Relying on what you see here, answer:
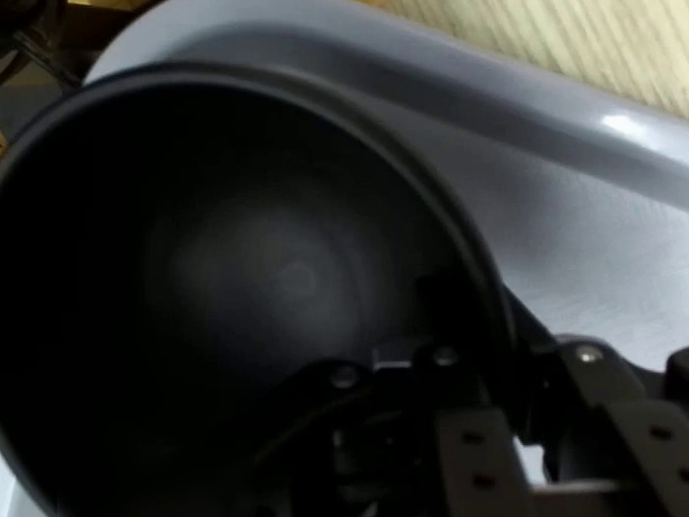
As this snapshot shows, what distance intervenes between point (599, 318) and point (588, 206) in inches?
1.25

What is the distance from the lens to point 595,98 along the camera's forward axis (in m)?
0.17

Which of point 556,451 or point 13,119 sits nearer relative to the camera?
point 556,451

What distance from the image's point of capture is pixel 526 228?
0.19 m

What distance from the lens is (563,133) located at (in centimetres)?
17.7

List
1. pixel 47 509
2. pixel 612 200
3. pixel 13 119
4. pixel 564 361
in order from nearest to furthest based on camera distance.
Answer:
pixel 564 361, pixel 47 509, pixel 612 200, pixel 13 119

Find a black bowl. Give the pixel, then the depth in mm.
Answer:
(252, 256), 194 mm

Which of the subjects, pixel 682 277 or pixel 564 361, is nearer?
pixel 564 361

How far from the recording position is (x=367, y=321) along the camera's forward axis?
19.4 centimetres

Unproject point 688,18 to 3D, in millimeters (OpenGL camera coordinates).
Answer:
(85, 59, -177)

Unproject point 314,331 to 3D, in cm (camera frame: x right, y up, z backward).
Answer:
(-0.8, -2.0, -19.9)

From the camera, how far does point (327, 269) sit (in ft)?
0.63

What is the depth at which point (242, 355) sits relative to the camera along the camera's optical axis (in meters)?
0.20

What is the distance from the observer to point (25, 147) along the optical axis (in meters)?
0.15

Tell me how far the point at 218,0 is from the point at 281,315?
84 millimetres

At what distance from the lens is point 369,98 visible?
7.54 inches

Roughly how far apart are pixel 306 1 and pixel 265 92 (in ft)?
0.16
